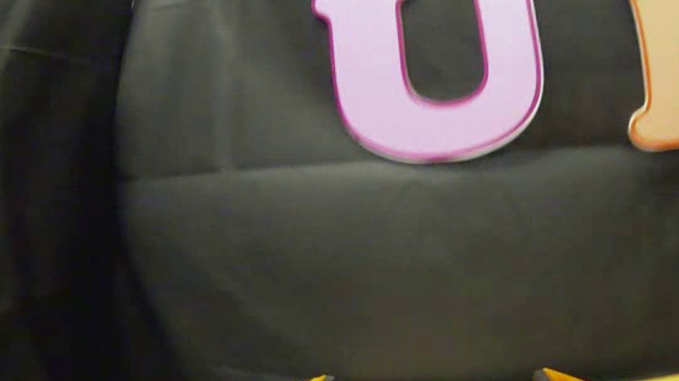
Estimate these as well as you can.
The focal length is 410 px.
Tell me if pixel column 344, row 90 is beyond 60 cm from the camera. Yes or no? No
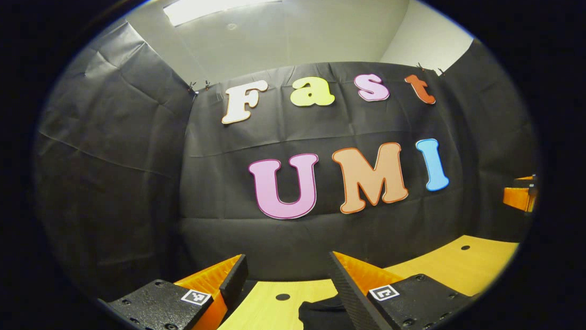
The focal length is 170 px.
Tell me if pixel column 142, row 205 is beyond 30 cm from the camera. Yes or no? Yes
